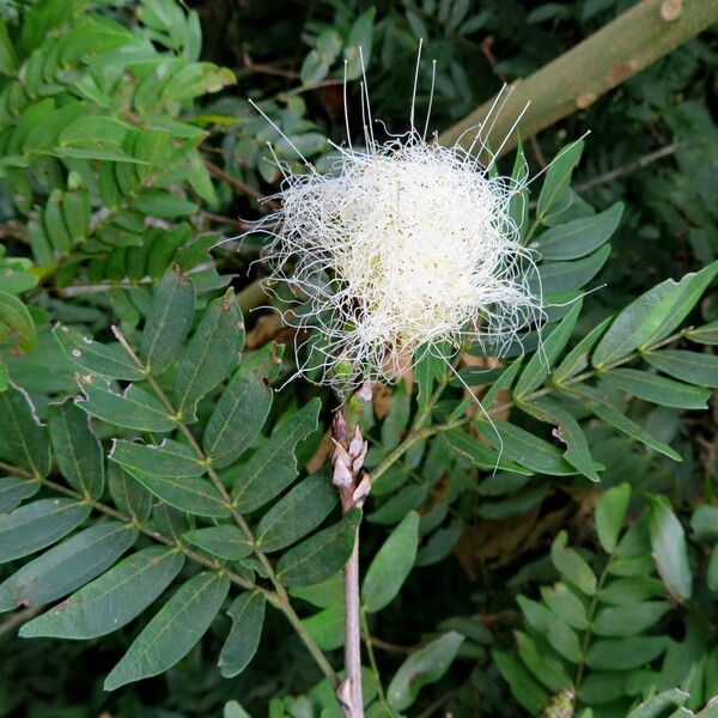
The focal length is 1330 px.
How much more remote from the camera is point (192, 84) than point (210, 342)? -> About 10.1 cm.
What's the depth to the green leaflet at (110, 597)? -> About 28.5 cm.
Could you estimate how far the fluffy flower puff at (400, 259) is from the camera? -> About 32.2 cm.
